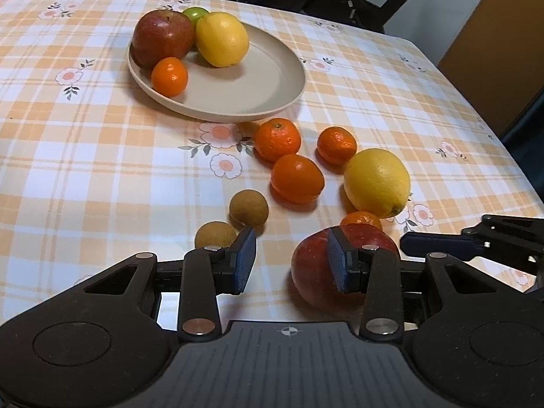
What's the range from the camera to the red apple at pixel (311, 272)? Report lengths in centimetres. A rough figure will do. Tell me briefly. Around 16 cm.
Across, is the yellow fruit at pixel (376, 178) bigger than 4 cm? yep
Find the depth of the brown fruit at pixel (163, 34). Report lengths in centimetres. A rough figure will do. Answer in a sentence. That's 26 cm.
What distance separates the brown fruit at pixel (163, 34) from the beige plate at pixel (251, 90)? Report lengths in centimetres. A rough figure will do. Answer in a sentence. They're about 11 cm apart.
